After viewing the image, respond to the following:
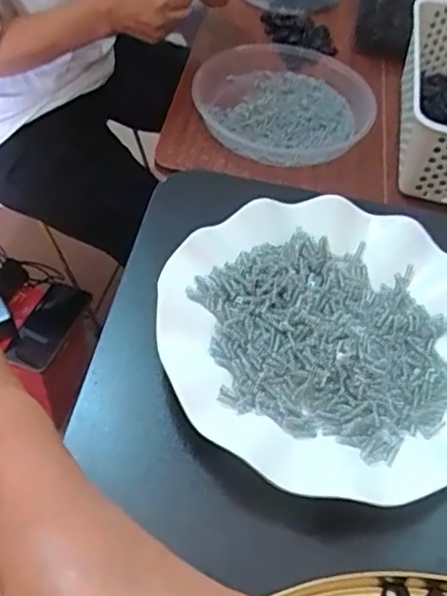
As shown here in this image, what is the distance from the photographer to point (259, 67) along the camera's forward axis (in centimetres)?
93.4

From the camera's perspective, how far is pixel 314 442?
29.8cm

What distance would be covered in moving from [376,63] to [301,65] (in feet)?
0.443

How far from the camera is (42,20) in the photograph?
0.798 metres

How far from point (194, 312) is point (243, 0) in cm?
84.4

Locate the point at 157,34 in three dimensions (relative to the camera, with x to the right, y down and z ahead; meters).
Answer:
(-0.088, -0.351, 0.819)

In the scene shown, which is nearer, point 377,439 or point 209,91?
point 377,439

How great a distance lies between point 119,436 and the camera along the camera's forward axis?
311 mm

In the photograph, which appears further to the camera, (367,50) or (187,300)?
(367,50)

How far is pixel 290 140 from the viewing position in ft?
2.678

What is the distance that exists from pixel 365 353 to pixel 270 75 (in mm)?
670

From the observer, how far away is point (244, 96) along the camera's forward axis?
845mm

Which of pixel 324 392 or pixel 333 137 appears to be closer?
pixel 324 392

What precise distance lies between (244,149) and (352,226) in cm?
41.5

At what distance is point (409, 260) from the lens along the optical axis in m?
0.368

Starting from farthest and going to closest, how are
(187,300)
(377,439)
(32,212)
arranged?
(32,212)
(187,300)
(377,439)

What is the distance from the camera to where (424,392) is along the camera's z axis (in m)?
0.318

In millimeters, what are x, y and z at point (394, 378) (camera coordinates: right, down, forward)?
(89, 42, 324)

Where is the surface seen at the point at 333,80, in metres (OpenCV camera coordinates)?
(0.157, -0.310, 0.878)

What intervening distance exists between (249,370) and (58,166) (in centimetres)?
68.4

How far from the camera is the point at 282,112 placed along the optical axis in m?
0.831

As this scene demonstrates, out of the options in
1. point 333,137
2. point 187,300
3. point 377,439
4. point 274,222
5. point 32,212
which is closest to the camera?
point 377,439

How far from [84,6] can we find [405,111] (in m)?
0.459
